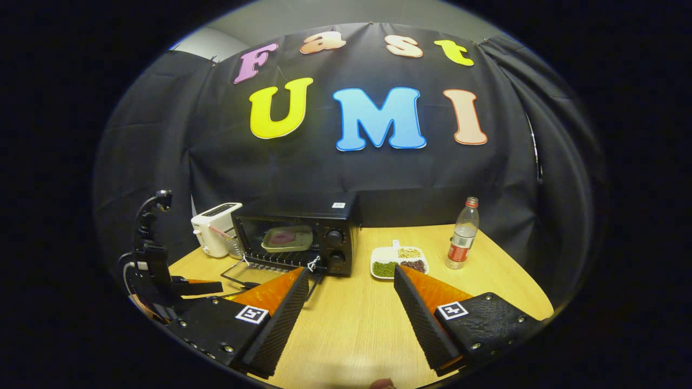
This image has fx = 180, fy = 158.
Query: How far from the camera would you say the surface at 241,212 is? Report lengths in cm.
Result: 45.0 cm
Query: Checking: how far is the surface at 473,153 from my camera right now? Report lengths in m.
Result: 0.606 m
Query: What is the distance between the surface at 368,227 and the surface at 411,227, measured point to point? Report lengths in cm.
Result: 19.4 cm
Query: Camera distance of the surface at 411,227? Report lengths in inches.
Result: 28.7 in
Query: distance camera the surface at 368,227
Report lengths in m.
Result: 0.752 m
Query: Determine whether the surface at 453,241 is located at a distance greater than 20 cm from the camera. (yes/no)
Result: yes
